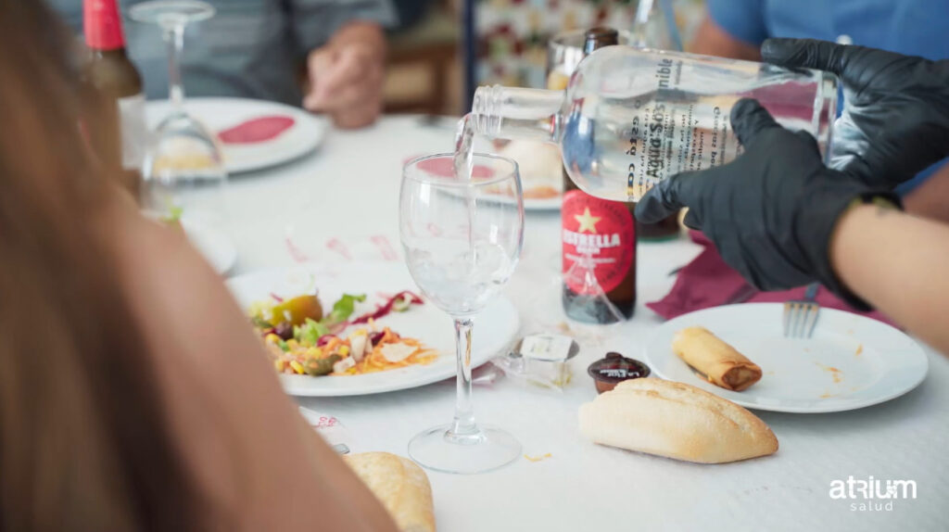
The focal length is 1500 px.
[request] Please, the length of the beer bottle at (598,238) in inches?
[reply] 8.5 inches
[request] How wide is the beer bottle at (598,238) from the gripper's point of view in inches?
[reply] 2.1 inches
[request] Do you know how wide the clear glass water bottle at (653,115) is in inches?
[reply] 3.4 inches
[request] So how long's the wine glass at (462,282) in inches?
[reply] 7.8 inches
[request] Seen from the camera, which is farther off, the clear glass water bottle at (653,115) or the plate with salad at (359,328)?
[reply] the plate with salad
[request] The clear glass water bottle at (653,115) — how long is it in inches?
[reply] 9.2 inches
